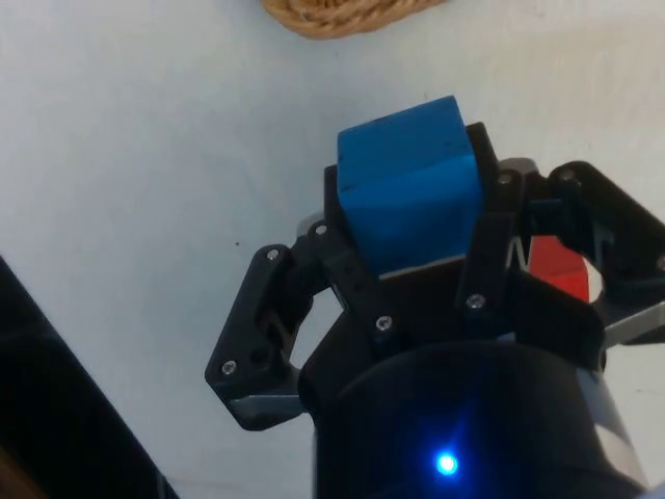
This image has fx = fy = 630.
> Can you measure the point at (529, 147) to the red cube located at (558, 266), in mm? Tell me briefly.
About 75 millimeters.
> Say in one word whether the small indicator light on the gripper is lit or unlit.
Lit
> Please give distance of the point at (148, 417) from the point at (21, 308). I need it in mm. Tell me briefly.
They're about 968 millimeters apart.
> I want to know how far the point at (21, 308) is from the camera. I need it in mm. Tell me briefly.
The depth is 1403 millimeters.
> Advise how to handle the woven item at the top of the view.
Grip its rim gently.
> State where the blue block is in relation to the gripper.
The blue block is held between the gripper's fingers.
